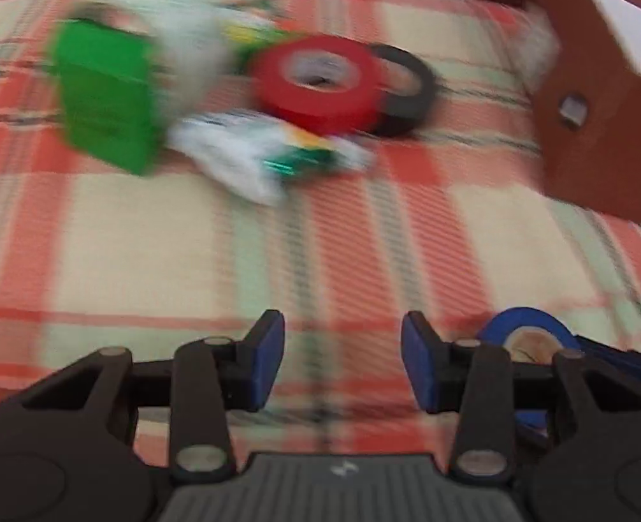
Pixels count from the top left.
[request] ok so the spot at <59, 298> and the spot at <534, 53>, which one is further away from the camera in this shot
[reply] the spot at <534, 53>
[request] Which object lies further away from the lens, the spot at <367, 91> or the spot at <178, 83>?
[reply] the spot at <367, 91>
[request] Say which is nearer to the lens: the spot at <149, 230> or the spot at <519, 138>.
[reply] the spot at <149, 230>
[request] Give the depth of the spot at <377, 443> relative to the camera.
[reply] 172 mm
